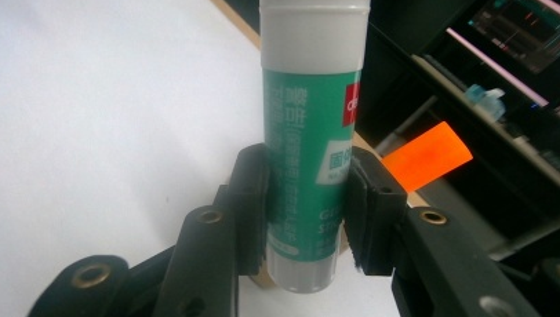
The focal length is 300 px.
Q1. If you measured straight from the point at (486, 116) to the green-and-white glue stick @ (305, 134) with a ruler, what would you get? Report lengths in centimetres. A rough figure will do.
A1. ~116 cm.

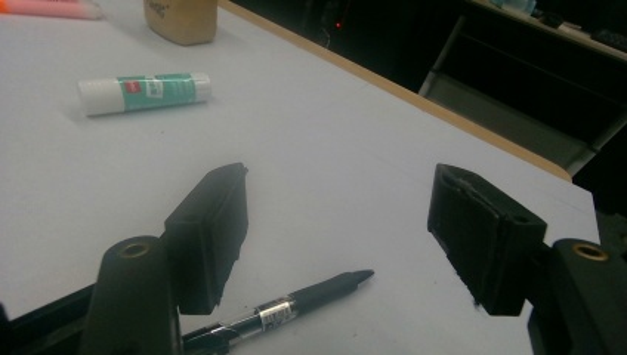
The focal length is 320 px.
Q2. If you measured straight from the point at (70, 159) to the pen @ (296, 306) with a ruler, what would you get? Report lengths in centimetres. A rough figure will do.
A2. ~17 cm.

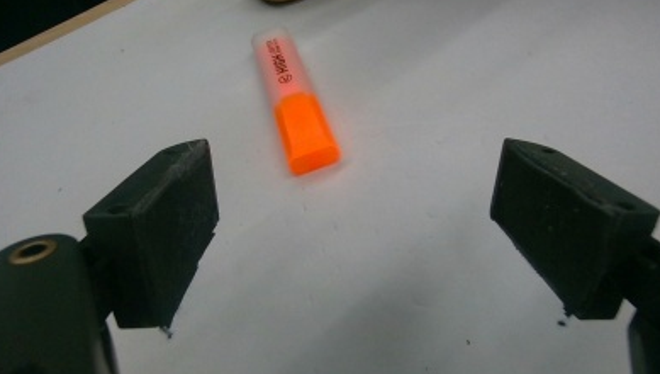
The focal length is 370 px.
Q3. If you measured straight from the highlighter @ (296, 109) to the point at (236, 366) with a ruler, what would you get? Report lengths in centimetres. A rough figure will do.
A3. ~11 cm.

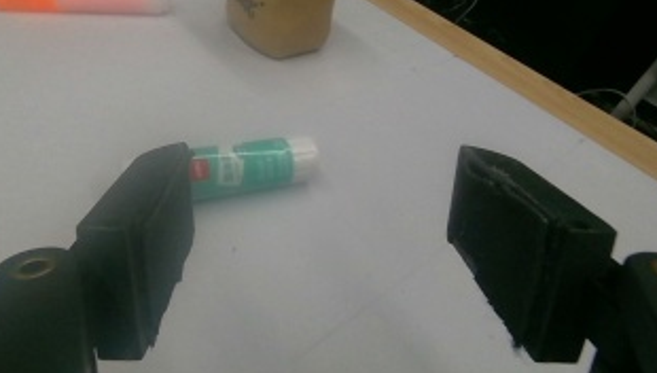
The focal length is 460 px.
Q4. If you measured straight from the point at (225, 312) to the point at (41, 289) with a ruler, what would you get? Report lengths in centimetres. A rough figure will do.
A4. ~14 cm.

